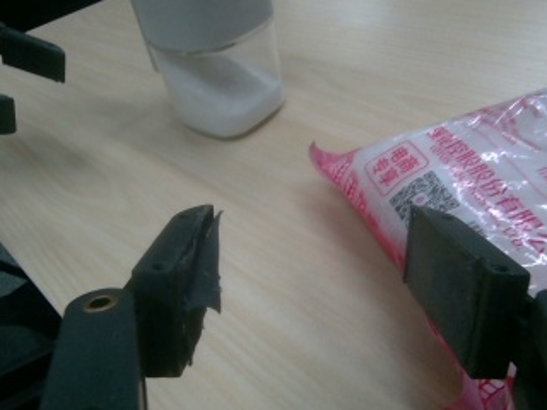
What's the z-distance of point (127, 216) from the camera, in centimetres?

23.1 centimetres

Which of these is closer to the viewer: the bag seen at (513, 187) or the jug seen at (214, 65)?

the bag

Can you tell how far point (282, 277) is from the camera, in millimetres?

183 millimetres

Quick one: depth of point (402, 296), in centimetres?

16.7 centimetres

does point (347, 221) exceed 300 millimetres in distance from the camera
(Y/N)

N

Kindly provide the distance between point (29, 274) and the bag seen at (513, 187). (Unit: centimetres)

24.2 centimetres

